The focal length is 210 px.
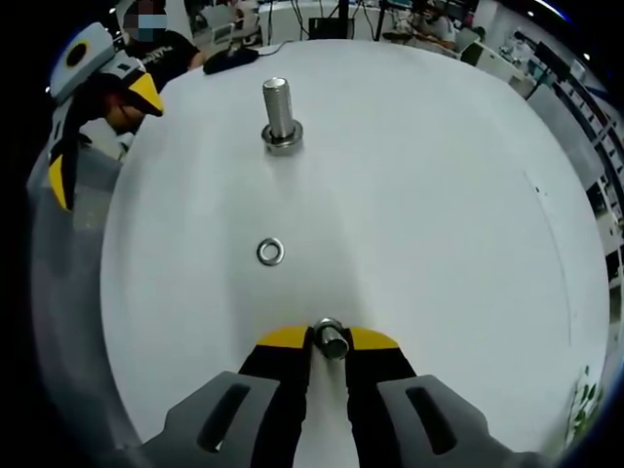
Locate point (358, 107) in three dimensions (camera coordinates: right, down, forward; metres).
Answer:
(0.043, -0.147, 0.196)

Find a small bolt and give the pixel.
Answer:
[331,341]

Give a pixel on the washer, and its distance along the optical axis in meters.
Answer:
[270, 252], 0.140 meters

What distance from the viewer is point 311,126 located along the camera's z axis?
0.183 meters

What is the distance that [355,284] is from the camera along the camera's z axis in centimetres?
13.3

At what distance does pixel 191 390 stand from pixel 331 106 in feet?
0.979

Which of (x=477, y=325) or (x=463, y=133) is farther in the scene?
(x=463, y=133)

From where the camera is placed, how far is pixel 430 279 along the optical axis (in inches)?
5.24

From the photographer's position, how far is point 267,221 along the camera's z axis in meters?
0.148

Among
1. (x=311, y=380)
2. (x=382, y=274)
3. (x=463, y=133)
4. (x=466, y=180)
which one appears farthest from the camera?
(x=463, y=133)

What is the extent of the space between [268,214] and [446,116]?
0.844 ft

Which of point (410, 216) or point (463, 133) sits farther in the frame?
point (463, 133)

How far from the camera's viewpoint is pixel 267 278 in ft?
0.439

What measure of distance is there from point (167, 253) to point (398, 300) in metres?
0.183

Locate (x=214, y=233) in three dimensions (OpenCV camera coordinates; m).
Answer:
(-0.080, -0.004, 0.145)

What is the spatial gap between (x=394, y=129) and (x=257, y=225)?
0.166 m

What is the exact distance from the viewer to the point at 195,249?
14.0 centimetres

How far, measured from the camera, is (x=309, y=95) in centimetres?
20.6

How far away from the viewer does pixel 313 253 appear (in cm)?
14.0
